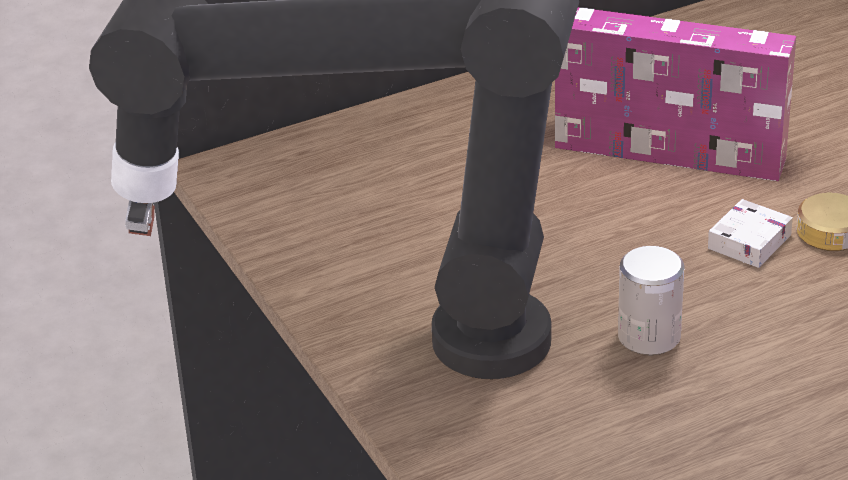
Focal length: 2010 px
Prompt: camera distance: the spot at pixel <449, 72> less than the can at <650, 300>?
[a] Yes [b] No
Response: b

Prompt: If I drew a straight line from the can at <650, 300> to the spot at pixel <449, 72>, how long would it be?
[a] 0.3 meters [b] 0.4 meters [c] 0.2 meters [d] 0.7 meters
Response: d

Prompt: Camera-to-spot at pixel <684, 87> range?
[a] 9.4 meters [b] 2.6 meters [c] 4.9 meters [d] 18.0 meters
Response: b

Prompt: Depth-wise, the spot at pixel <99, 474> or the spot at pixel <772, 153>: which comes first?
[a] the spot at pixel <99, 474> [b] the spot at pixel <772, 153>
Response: b

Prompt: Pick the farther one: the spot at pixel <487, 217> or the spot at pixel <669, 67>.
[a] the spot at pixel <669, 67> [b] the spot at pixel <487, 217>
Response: a

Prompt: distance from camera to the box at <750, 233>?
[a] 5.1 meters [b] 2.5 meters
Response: b

